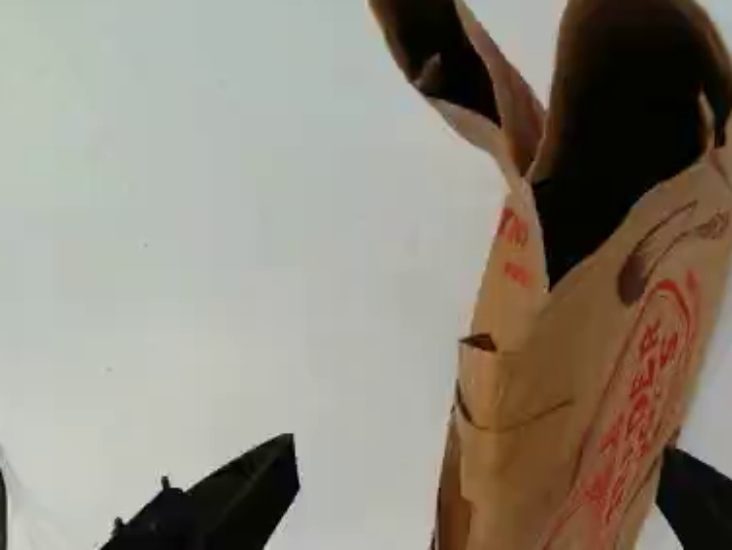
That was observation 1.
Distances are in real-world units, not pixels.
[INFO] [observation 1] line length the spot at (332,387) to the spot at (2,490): 686 mm.
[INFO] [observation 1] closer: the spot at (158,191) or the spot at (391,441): The spot at (391,441).
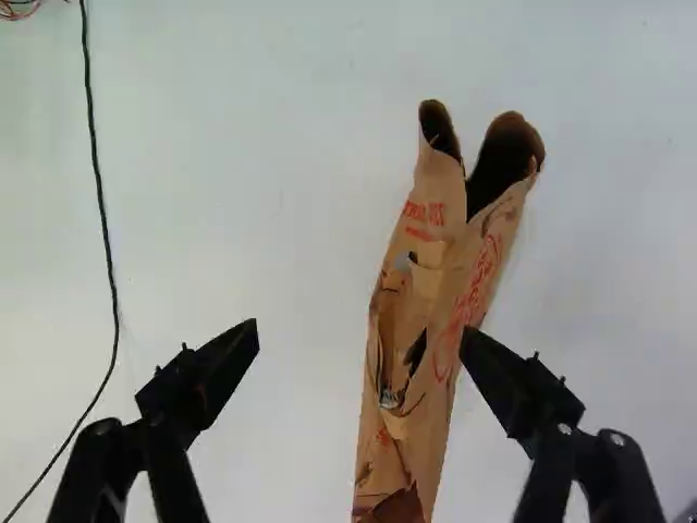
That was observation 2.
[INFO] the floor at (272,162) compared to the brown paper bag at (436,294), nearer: The brown paper bag.
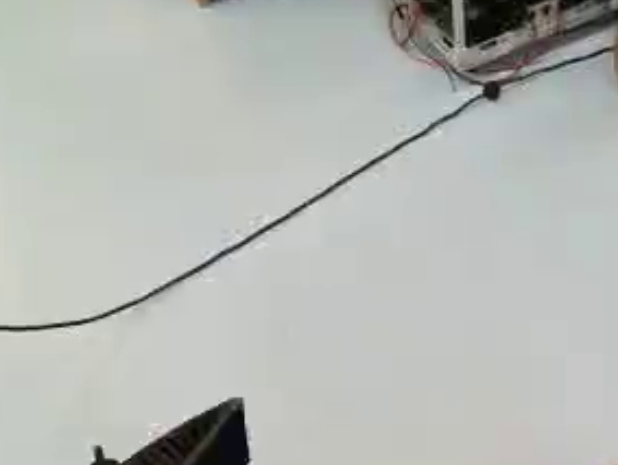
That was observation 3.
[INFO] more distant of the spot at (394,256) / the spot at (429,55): The spot at (429,55).
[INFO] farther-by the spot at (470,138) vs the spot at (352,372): 325 mm.
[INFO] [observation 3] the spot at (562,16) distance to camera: 1387 mm.
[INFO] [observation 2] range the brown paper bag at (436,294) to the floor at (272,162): 493 mm.
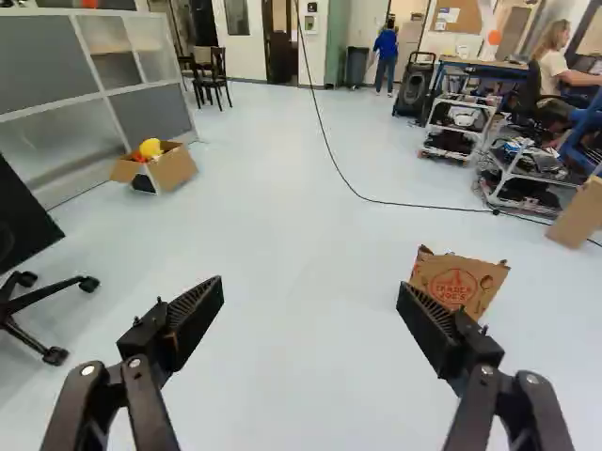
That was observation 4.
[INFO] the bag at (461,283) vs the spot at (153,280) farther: The spot at (153,280).
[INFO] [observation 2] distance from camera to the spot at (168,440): 95 mm.
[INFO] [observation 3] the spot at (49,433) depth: 1059 mm.
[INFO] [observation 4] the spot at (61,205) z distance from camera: 1690 mm.
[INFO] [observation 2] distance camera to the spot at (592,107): 387 mm.
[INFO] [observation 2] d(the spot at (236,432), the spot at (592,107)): 1034 mm.
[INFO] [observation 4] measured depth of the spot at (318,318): 1078 mm.
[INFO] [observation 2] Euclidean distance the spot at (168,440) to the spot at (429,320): 158 mm.
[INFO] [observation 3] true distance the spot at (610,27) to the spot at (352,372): 1278 mm.
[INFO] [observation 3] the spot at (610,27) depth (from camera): 1448 mm.
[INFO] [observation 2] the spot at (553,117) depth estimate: 403 mm.
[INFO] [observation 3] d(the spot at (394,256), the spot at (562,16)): 869 mm.
